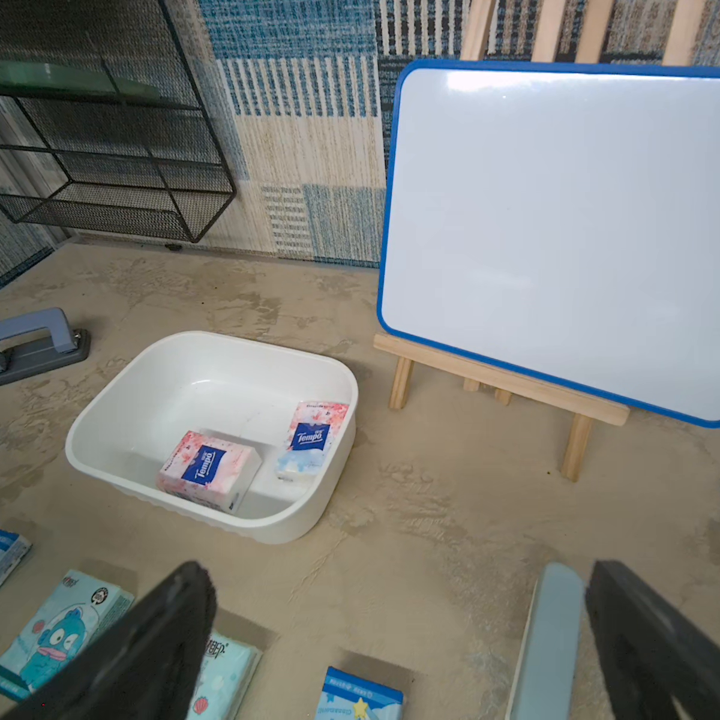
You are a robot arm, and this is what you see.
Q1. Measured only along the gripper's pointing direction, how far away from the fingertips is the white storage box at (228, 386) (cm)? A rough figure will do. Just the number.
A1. 34

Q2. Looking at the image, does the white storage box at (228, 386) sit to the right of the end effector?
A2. nope

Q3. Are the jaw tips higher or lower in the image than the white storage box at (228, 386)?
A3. lower

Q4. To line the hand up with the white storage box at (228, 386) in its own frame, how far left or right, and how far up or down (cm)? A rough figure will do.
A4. left: 20; down: 15

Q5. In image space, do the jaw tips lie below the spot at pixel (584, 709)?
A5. nope

